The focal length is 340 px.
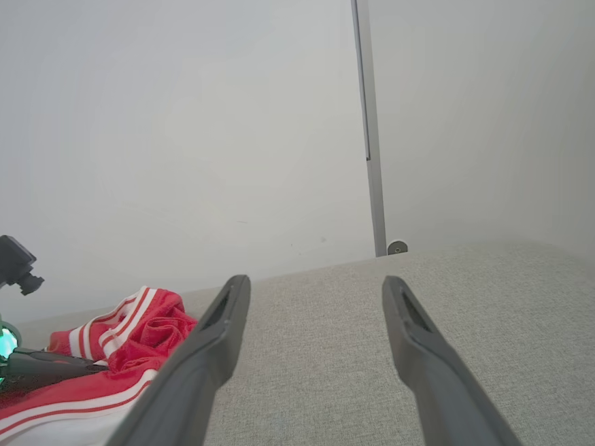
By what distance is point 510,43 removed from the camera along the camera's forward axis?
54.3 cm

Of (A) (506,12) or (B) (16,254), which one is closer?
(B) (16,254)

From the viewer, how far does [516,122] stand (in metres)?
0.589

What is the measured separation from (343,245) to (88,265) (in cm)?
49.7

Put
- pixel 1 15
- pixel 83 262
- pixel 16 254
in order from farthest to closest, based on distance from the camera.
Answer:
pixel 83 262 > pixel 1 15 > pixel 16 254

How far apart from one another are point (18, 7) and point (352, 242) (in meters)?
0.660

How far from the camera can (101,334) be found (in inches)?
11.85

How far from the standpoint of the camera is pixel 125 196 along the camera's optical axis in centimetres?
61.4

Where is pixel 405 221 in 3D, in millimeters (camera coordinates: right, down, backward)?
(214, -3, -663)

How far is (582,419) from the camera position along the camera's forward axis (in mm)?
198

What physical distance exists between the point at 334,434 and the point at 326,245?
0.464m

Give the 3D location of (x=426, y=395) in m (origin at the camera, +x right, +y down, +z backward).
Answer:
(0.028, 0.038, -0.072)

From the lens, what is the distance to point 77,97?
0.546 m

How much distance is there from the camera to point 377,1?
1.711ft

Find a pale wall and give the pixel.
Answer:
(115, 106)

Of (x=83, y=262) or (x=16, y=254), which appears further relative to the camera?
(x=83, y=262)

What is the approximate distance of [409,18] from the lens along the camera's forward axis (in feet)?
1.741

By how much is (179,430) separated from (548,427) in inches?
9.52
